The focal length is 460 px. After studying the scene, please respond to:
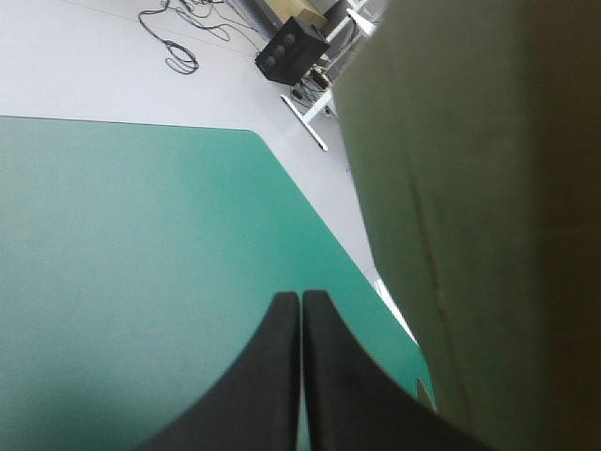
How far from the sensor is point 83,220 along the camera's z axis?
0.471 metres

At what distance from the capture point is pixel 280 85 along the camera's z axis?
11.031 ft

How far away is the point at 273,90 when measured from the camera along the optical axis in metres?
3.201

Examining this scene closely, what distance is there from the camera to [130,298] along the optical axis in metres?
0.450

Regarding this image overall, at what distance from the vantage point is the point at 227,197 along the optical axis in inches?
26.62

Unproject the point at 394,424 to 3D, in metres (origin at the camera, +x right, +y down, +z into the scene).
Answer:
(0.013, 0.030, 0.064)

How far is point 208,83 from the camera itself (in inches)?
101.32

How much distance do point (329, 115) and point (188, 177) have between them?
317.3 centimetres

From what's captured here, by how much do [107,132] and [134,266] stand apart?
0.197m

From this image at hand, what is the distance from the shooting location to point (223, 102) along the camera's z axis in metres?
2.535

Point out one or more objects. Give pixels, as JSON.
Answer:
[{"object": "wall", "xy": [488, 207]}]

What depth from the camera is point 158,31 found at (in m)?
2.537

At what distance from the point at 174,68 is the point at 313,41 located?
4.163 ft

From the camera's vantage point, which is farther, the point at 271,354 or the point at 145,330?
the point at 145,330

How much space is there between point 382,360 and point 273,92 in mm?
2694

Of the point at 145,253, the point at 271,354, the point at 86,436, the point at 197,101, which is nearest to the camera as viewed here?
the point at 271,354

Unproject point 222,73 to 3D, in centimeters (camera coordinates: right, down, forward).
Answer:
(-44.6, -76.9, 277.6)

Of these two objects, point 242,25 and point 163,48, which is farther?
point 242,25
